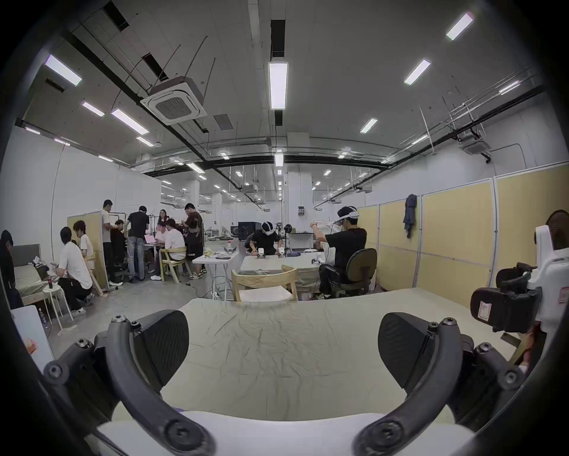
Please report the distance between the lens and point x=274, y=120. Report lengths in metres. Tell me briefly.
Close to 5.72 m.
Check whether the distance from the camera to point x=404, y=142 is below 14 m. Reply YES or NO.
YES
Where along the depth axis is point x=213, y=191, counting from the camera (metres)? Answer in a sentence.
I'd say 7.53 m.
